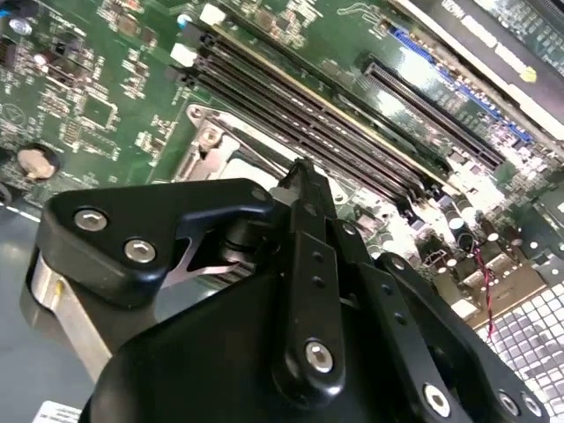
### Nearer to camera: the point at [442, 289], or the point at [129, 286]?
point at [129, 286]

### I'd like the distance from the camera to the point at [319, 257]. I need it in millimetres. Number only.
96

### Estimate, in the real 3D scene, the distance from the point at [455, 327] to the point at [389, 365]. I need it in millimetres. Number only.
38

### Estimate depth: the point at [455, 327]. I need it in millimetres. Number only.
99

